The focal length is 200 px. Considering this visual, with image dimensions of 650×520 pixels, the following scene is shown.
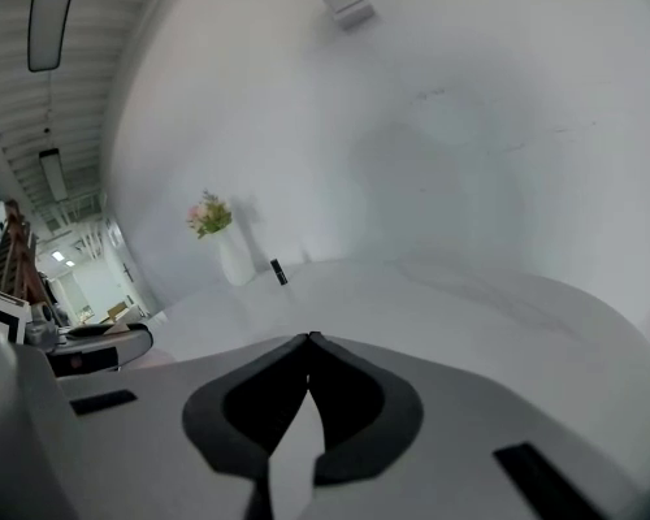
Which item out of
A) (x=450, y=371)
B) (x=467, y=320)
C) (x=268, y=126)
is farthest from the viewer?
(x=268, y=126)

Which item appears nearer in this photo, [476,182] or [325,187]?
[476,182]

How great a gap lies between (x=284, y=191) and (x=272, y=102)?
9.86 inches

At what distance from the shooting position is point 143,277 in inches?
73.60

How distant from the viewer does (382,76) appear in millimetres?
293

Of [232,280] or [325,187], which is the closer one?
[325,187]

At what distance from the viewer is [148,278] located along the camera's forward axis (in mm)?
1726

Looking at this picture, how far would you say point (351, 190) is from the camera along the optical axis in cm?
44.5

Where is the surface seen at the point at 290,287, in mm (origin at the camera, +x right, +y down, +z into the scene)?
(-86, 71, 491)

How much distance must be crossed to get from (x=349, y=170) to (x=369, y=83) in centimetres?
19.9

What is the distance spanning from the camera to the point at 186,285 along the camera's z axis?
45.80 inches

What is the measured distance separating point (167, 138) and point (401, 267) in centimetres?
106.9

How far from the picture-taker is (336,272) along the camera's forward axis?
484mm

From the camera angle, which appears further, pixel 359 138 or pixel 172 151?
pixel 172 151

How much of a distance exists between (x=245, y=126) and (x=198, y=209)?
28.3 cm

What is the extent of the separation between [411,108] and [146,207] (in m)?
1.546

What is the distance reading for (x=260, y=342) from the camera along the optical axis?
12.71 inches

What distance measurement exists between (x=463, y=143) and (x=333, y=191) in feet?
1.005

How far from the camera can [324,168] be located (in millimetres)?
447

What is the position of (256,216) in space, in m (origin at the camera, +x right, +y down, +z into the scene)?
(-0.226, -0.142, 0.614)

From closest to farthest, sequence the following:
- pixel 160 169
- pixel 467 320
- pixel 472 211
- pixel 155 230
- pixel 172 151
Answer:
1. pixel 467 320
2. pixel 472 211
3. pixel 172 151
4. pixel 160 169
5. pixel 155 230

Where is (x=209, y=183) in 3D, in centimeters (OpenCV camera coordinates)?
(-43.8, -28.2, 63.9)

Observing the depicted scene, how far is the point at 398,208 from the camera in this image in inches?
16.54
